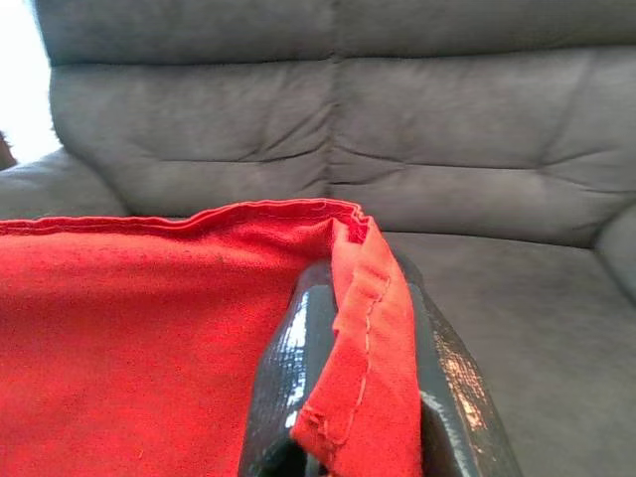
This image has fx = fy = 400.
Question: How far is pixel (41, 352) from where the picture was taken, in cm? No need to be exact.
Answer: Depth: 11 cm.

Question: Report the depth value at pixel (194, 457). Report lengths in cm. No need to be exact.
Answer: Roughly 10 cm.

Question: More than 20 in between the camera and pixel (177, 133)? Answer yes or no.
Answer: yes

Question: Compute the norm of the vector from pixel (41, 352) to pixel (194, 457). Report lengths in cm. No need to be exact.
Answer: approx 5 cm

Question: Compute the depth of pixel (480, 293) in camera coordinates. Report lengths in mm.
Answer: Estimated at 553 mm.

